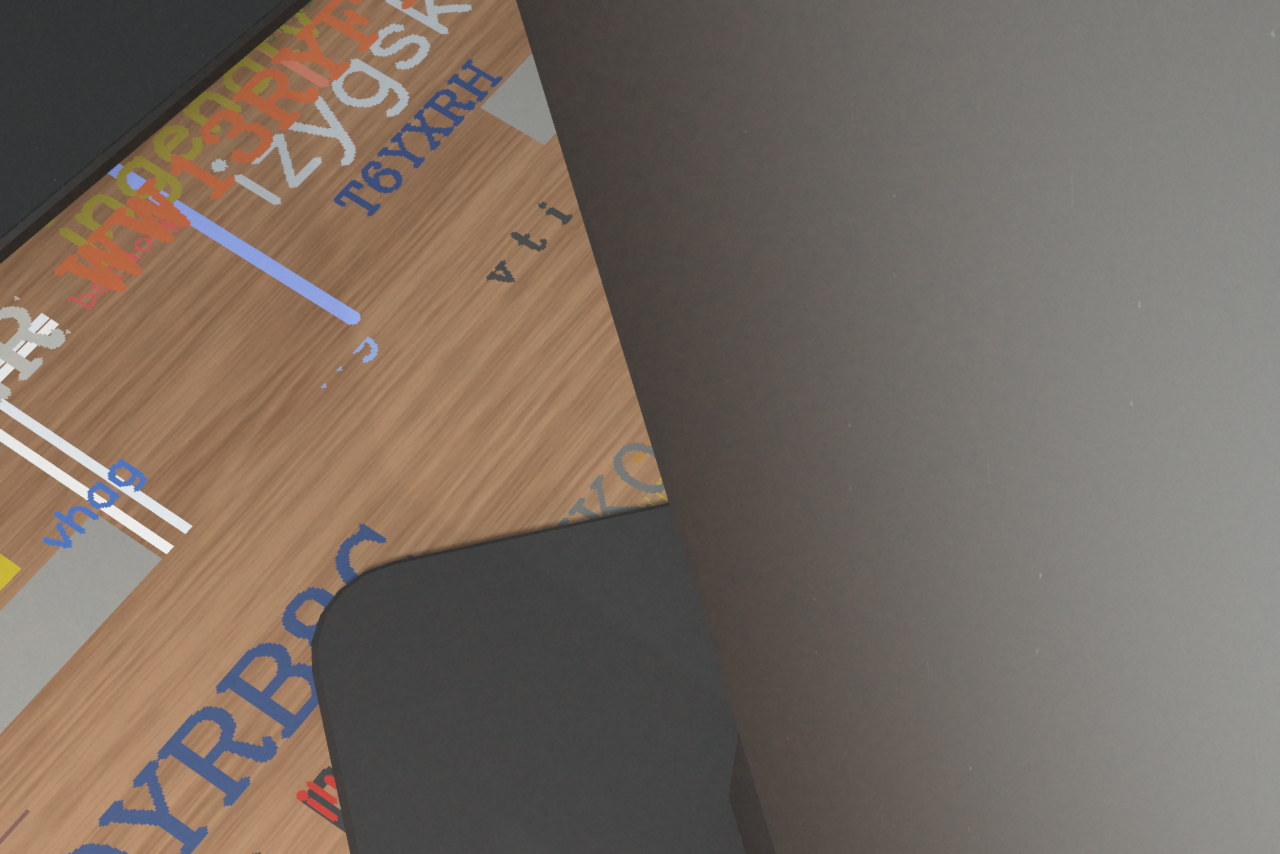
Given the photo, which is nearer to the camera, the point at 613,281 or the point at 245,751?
the point at 613,281

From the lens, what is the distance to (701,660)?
0.602m

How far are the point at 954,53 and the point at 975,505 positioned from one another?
0.058 metres

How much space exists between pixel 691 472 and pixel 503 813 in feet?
0.436

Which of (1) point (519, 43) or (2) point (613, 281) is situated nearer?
(2) point (613, 281)

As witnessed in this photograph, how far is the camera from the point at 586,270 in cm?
67.4

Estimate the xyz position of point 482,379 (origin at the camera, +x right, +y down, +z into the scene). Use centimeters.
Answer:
(-4.2, -1.3, 65.5)

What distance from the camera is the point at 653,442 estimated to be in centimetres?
52.7

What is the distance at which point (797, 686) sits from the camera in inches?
16.72

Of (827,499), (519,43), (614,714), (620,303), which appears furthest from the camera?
(519,43)

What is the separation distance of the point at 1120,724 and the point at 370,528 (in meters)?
0.390

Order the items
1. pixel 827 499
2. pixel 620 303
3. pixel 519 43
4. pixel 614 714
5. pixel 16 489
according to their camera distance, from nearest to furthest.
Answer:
1. pixel 827 499
2. pixel 620 303
3. pixel 614 714
4. pixel 16 489
5. pixel 519 43

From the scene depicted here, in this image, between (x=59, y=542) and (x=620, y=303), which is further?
(x=59, y=542)

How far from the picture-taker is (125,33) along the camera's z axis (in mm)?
703

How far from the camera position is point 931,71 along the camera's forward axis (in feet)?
0.911

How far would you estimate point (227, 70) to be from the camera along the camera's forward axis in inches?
27.75

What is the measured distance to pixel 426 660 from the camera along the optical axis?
600 millimetres

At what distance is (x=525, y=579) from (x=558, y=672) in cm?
2.7

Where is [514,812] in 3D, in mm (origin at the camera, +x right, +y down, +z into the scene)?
(-30, 92, 580)

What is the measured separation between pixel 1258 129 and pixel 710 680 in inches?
16.30

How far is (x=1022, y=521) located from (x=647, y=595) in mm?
337

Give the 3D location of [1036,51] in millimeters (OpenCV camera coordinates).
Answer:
(39, -37, 243)

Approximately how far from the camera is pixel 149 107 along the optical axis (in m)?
0.689
